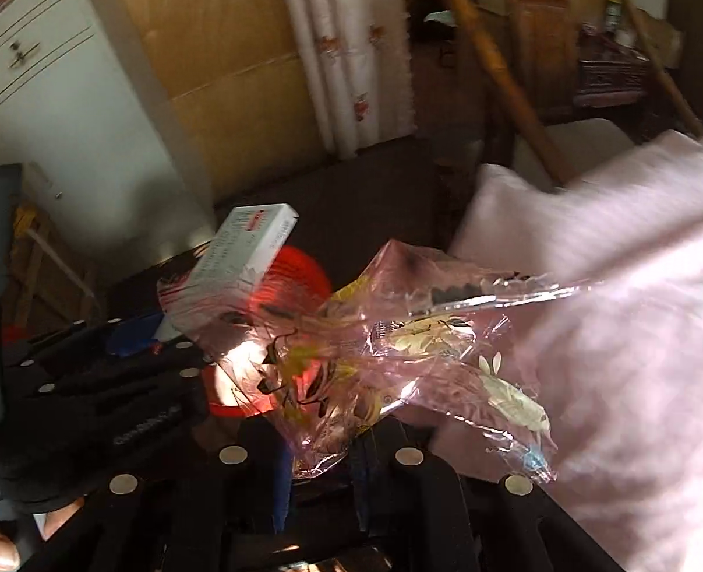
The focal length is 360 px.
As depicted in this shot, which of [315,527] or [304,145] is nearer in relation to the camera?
[315,527]

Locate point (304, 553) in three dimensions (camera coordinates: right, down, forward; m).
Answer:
(-0.095, 0.608, 0.647)

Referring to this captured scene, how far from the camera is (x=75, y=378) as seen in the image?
100 millimetres

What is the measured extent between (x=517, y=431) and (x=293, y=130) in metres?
1.504

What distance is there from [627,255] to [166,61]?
4.452 feet

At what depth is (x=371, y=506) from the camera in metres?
0.068

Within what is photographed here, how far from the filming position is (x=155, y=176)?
3.029 feet

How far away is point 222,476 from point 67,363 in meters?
0.120

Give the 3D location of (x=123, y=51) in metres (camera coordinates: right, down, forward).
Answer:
(-0.591, -0.643, 0.663)

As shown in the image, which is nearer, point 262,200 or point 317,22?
point 317,22

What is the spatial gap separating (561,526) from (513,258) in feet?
0.414

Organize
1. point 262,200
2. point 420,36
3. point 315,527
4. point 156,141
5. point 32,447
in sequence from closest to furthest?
point 32,447 → point 315,527 → point 156,141 → point 262,200 → point 420,36

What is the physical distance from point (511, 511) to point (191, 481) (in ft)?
0.226

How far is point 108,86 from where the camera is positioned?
25.56 inches

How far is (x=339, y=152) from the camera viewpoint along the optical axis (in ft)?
5.077

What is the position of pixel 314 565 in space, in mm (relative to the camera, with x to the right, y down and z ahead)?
(-70, 629, 628)

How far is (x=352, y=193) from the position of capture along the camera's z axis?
1.346 meters

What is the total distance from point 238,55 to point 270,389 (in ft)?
4.400

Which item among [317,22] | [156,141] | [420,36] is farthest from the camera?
[420,36]

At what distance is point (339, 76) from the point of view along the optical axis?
49.58 inches

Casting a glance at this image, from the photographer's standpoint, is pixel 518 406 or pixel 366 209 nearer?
pixel 518 406

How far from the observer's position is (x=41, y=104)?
57.0 cm

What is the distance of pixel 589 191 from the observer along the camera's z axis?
165mm
